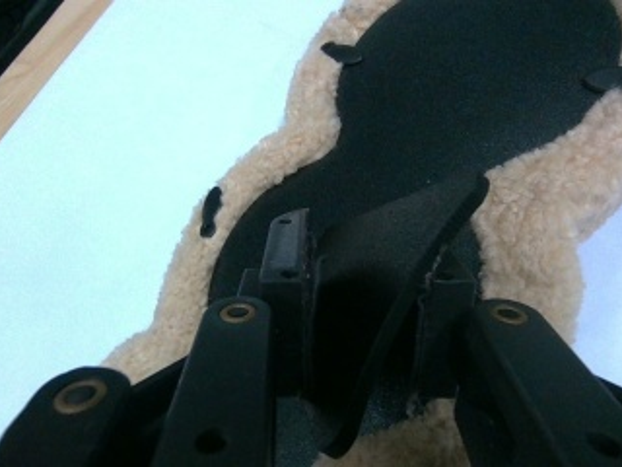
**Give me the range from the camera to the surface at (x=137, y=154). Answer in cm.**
The camera is 22 cm from the surface at (x=137, y=154).

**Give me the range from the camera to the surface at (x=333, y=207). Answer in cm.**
The camera is 14 cm from the surface at (x=333, y=207).

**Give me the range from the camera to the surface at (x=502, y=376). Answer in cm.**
The camera is 6 cm from the surface at (x=502, y=376).

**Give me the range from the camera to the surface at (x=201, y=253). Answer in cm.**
The camera is 15 cm from the surface at (x=201, y=253).

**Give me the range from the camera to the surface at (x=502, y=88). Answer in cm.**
The camera is 15 cm from the surface at (x=502, y=88).

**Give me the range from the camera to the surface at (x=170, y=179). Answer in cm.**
The camera is 21 cm from the surface at (x=170, y=179).

